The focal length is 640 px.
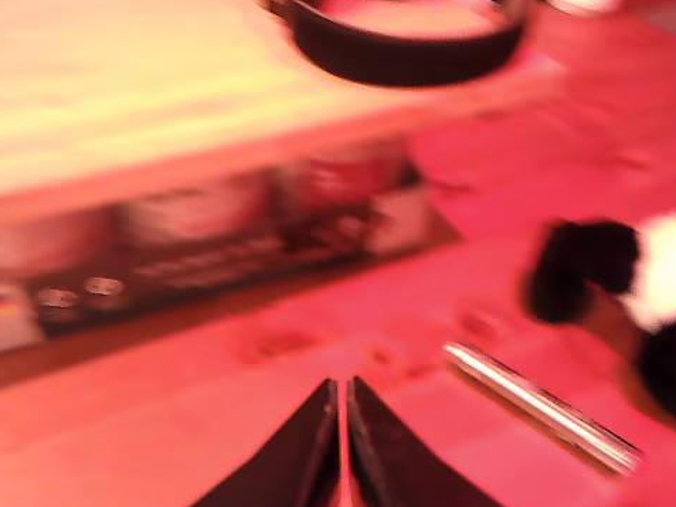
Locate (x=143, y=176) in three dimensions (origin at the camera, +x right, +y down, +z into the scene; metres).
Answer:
(-0.093, -0.037, 0.307)

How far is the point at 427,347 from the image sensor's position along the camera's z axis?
40.4 cm

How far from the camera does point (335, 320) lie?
0.418 metres

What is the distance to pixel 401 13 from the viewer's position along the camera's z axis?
1.441 ft

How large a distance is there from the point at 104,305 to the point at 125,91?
130mm

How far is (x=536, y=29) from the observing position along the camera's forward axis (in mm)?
796

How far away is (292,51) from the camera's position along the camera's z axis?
1.294ft

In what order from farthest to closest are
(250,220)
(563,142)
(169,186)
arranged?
(563,142) → (250,220) → (169,186)

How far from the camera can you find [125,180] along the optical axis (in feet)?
0.995

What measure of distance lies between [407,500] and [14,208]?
262mm

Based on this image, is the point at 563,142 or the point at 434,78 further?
the point at 563,142

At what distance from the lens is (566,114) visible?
639 millimetres

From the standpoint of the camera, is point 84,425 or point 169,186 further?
point 84,425

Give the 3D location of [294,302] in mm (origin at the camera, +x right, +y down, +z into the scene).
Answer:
(-30, 33, 429)

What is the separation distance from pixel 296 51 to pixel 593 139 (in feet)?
1.104

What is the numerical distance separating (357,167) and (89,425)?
218mm

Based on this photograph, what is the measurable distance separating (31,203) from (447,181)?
1.137 feet

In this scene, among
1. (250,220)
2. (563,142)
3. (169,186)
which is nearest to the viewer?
(169,186)

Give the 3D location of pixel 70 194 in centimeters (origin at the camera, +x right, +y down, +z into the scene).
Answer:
(-12.4, -2.7, 29.5)

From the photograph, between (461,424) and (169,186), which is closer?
(169,186)

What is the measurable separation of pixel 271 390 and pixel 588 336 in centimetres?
20.6

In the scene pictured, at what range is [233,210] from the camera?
15.29 inches

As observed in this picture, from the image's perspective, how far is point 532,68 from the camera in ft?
1.284
